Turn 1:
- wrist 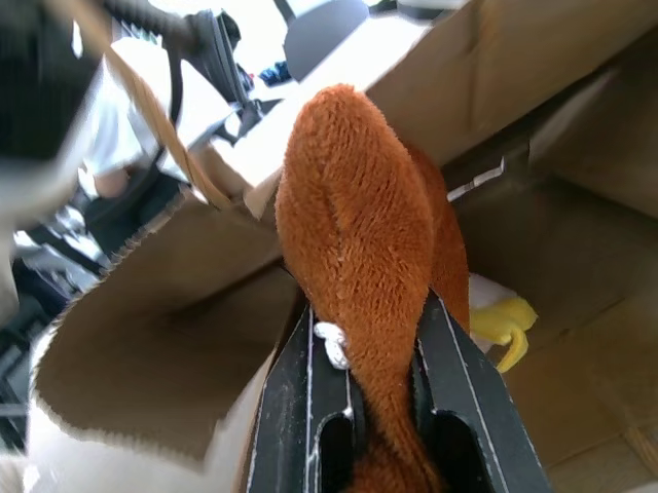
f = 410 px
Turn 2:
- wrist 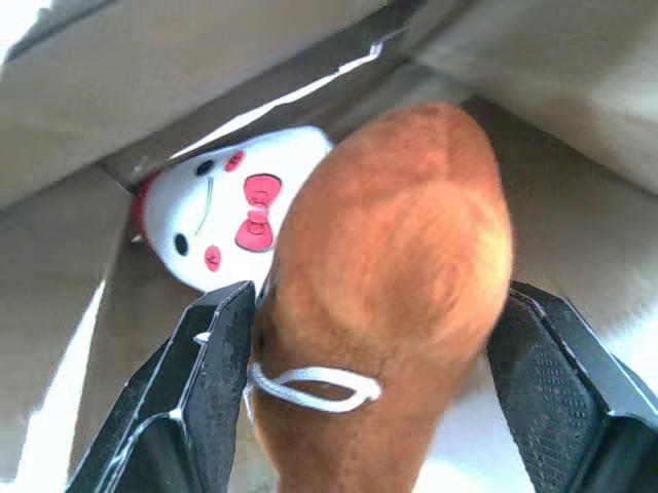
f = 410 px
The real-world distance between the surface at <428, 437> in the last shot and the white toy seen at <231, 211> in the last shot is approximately 9.6 centimeters.
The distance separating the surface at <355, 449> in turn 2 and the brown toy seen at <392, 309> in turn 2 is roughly 3.1 centimeters.
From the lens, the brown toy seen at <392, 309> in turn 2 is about 7.0 centimeters away.
